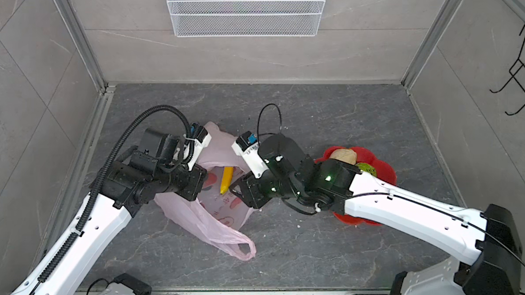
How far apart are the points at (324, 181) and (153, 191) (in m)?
0.28
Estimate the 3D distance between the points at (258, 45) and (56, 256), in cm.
91.1
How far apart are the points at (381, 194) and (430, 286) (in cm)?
22.5
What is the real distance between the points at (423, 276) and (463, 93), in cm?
62.5
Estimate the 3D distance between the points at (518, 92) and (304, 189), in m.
0.64
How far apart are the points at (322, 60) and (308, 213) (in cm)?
70.3
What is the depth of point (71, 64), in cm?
106.1
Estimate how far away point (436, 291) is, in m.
0.55
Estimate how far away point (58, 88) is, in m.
1.00
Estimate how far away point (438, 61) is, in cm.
108.9
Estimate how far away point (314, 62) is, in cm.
121.1
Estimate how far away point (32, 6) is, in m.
0.85
